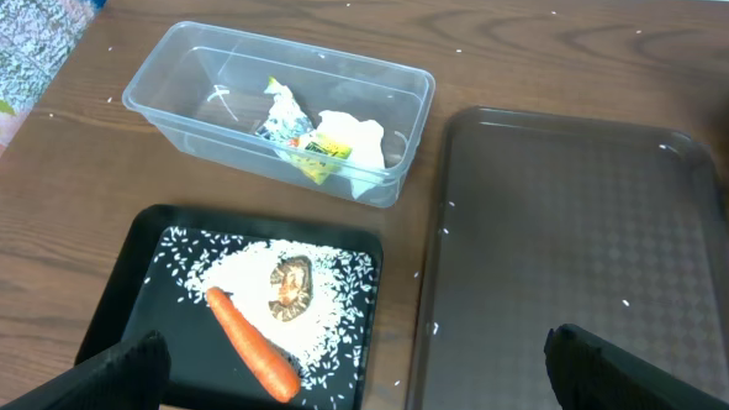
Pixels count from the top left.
- Say which is more distant from the camera: the point at (343, 322) or the point at (288, 180). Tell me briefly.
- That's the point at (288, 180).
- Say which is more distant from the camera: the point at (434, 392) or the point at (510, 200). Tell me briefly.
- That's the point at (510, 200).
- What is the true 3D distance from the point at (94, 308) to the point at (434, 392) in cm? Tell me briefly.
- Best guess: 36.5 cm.
- From the point at (65, 308), how far is the point at (288, 180) in cm? Tell me briefly.
- Best guess: 27.6 cm.
